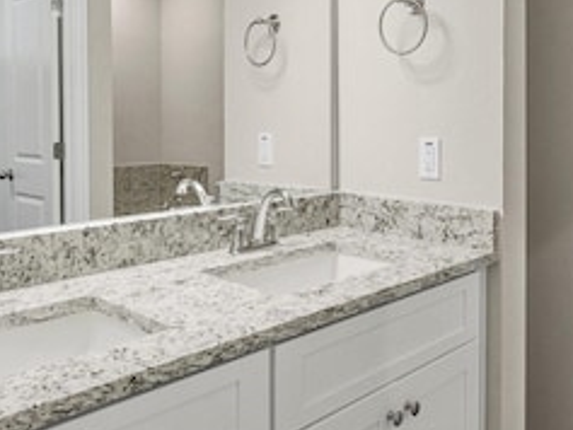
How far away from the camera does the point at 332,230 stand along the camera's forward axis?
2005mm

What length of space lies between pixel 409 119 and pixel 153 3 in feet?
2.39

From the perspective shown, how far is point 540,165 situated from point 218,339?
146cm

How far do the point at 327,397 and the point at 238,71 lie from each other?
0.97 meters

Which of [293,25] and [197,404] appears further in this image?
[293,25]

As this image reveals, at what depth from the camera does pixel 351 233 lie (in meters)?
1.96

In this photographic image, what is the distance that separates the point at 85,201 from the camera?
160 centimetres

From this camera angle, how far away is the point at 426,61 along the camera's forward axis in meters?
1.77

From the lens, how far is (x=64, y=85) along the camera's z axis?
1555 millimetres

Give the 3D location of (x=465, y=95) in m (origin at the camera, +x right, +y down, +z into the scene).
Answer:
(0.47, -0.31, 1.69)

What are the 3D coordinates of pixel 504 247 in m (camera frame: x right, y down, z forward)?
(0.56, 0.08, 1.70)

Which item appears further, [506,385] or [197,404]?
[506,385]

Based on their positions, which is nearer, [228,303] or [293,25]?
[228,303]

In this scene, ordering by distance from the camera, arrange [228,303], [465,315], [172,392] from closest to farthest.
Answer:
[172,392]
[228,303]
[465,315]

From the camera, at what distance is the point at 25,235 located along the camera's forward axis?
1474 millimetres

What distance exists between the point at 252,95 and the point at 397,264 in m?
0.68

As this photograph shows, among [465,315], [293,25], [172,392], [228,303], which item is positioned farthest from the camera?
[293,25]

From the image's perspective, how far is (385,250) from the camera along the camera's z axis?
5.71ft

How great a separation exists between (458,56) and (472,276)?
56 cm

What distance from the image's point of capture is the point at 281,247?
1.79m

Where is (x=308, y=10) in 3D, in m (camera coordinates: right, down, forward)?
(0.07, -0.61, 1.97)

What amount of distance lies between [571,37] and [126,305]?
1.55 metres

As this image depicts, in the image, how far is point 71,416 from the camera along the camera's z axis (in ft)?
3.13
